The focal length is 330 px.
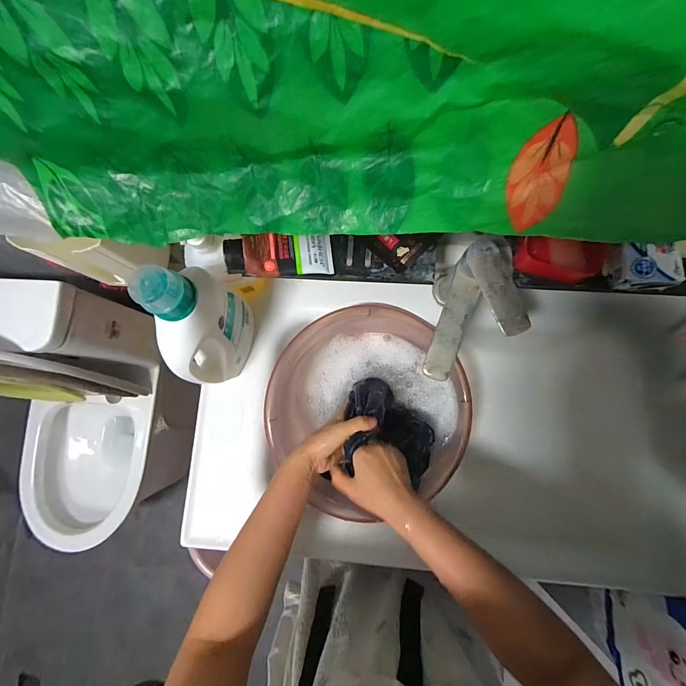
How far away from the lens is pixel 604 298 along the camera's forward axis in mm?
525

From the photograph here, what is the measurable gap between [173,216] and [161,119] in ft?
0.171

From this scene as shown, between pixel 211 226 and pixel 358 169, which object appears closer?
pixel 358 169

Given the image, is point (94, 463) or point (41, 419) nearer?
point (41, 419)

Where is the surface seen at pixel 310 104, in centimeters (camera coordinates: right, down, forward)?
(-1.2, -8.8, 12.2)

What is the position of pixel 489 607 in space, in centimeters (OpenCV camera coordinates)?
(14.5, 26.2, 32.9)

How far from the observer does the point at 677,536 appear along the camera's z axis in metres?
0.489

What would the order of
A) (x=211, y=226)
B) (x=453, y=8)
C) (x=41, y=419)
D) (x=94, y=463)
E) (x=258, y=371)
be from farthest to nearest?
(x=94, y=463)
(x=41, y=419)
(x=258, y=371)
(x=211, y=226)
(x=453, y=8)

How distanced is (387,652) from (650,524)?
43.4cm

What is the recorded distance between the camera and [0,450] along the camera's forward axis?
117.6cm

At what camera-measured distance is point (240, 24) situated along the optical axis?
0.102m

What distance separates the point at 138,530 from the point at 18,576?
0.397 metres

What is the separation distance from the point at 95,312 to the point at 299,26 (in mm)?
851

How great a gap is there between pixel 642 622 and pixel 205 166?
2.651 feet

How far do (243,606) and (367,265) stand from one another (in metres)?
0.406

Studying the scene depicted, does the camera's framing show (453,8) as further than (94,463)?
No

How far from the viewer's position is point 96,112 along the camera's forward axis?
0.124 m

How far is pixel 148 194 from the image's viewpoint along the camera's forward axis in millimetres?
164

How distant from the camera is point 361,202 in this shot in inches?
6.34

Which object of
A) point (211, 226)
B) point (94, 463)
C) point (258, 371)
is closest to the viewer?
point (211, 226)

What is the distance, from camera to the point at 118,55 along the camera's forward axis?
107 millimetres

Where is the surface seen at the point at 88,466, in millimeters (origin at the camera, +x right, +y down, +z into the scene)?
(-822, 399, 1071)

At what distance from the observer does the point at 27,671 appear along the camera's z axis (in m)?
1.180
